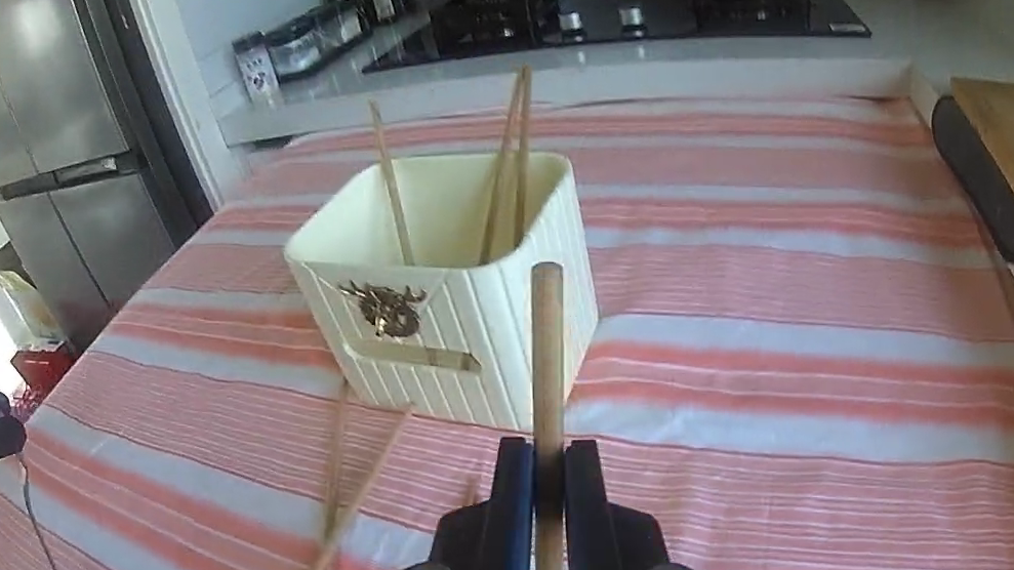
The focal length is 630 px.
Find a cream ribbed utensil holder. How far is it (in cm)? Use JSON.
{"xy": [452, 307], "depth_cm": 32.6}
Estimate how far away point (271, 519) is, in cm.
35.1
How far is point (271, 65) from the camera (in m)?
0.93
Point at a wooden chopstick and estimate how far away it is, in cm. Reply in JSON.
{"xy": [548, 338], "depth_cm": 12.9}
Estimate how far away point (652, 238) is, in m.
0.51
